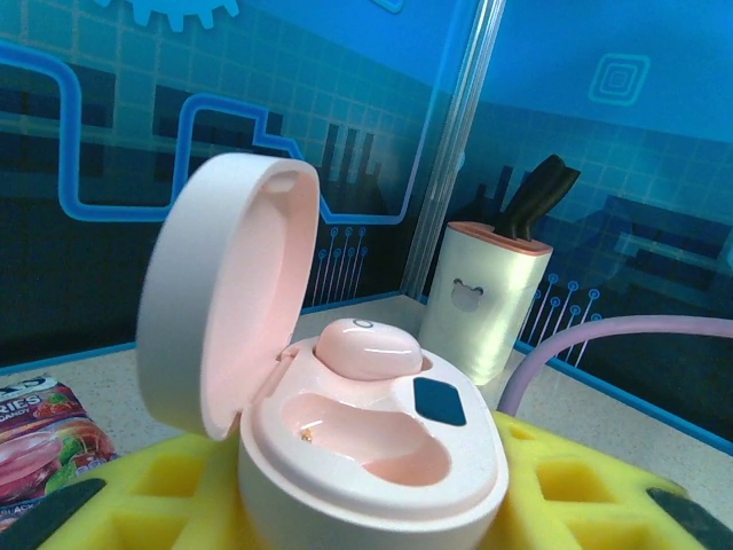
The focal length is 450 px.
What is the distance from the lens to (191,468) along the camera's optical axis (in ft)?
0.219

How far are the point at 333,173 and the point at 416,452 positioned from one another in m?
0.675

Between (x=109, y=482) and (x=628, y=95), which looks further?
(x=628, y=95)

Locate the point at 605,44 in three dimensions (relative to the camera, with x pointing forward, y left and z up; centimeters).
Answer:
(72.4, -39.2, 37.8)

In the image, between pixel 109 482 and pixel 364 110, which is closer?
pixel 109 482

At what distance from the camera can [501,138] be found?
0.848 metres

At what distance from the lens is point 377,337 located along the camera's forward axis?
8.6 centimetres

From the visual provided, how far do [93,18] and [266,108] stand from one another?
210mm

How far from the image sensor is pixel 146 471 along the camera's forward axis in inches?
2.53

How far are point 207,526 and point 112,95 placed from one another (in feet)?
1.633

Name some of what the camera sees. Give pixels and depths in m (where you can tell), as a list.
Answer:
- pink charging case (344, 481): 0.052 m
- lid (223, 298)

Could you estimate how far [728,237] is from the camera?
0.647 meters

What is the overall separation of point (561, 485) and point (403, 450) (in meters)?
0.025

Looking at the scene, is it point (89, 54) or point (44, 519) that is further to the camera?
point (89, 54)

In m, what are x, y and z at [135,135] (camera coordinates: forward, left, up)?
(0.471, 0.245, 0.147)

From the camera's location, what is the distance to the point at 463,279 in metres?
0.608

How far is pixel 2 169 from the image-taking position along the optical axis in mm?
397

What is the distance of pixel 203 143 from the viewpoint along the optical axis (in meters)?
0.530
